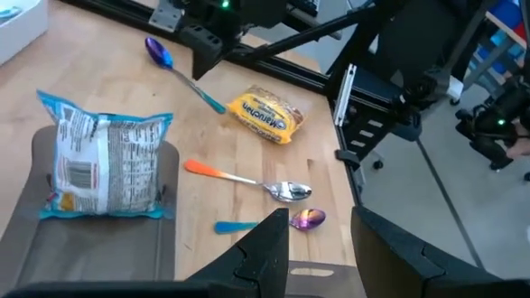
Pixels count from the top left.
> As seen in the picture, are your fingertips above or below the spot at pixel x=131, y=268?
above
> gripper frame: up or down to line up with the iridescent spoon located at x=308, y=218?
down
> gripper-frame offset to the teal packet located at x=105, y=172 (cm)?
20.1 left, 5.3 down, 17.9 forward
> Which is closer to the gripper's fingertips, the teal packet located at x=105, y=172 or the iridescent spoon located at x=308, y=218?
teal packet
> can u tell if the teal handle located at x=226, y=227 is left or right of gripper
left
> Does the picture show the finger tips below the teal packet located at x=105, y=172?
yes
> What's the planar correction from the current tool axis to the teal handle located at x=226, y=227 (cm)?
10.1 left, 16.1 down
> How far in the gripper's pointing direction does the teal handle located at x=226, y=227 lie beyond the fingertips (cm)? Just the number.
25.3
